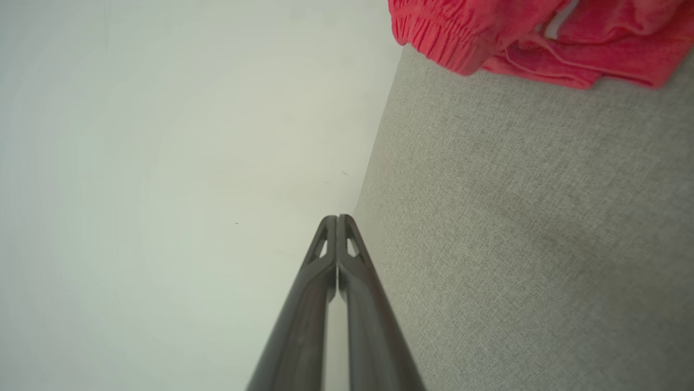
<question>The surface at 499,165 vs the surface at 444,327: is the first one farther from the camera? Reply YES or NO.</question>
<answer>NO</answer>
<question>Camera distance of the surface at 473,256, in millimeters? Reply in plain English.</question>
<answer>The depth of the surface at 473,256 is 198 millimeters.</answer>
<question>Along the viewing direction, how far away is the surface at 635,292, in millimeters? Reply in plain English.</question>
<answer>From where the picture was taken, the surface at 635,292 is about 109 millimeters away.</answer>
